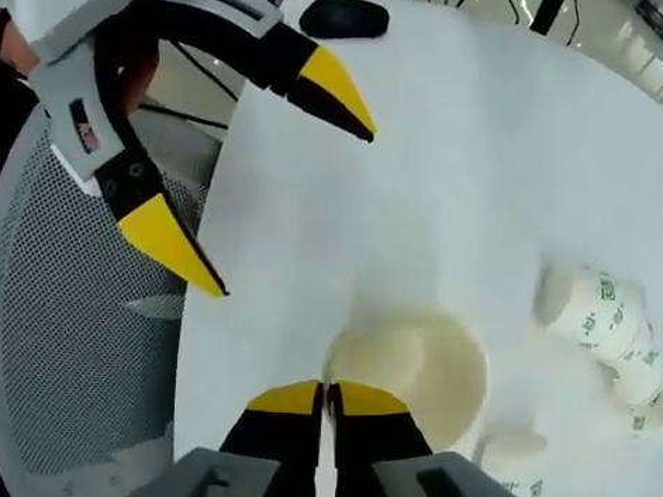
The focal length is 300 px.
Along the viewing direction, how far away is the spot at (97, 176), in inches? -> 3.1 inches
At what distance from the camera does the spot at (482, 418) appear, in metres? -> 0.185 metres
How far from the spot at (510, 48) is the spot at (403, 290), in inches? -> 12.6 inches
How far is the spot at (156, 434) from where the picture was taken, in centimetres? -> 32.4 centimetres
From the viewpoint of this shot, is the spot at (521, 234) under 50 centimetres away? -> yes
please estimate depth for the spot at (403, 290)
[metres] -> 0.210 metres
